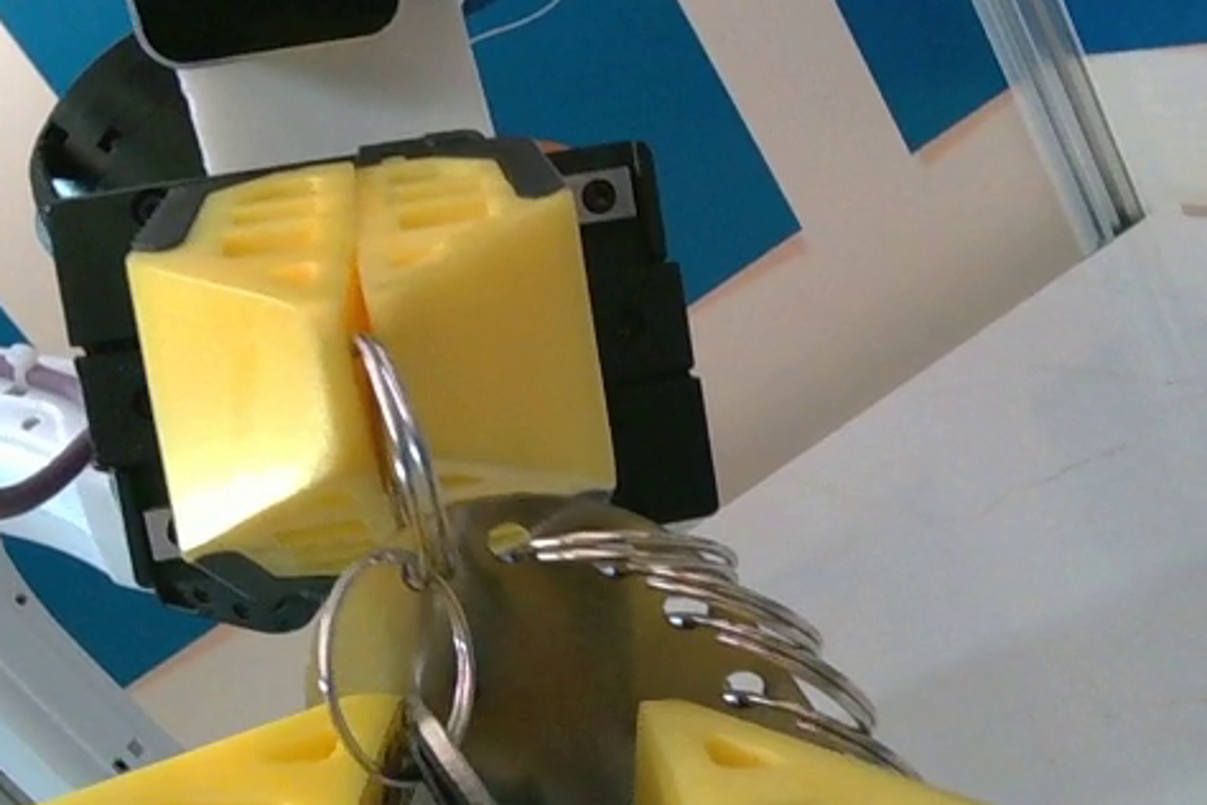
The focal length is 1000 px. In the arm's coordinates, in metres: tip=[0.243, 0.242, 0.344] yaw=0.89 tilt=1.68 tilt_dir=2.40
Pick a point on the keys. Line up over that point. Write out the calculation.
Keys: pixel (551, 780)
Spot straight below the gripper: (523, 742)
Error right in the image ≈ 0.002 m
Error up in the image ≈ -0.004 m
Image right, in the arm's axes = (cos(yaw), sin(yaw)) = (cos(0.89), sin(0.89)) = (0.629, 0.777)
Image up, in the arm's axes = (-sin(yaw), cos(yaw)) = (-0.777, 0.629)
Move = error right · image right + error up · image up = 0.002 · (0.629, 0.777) + (-0.004) · (-0.777, 0.629) = (0.004, -0.001) m
Goal = tip + move = (0.243, 0.242) + (0.004, -0.001) = (0.247, 0.241) m
Distance to move = √(0.004² + (-0.001)²) = 0.004 m
Lined up to begin with (within 0.02 m)? 0.004 < 0.02, so yes
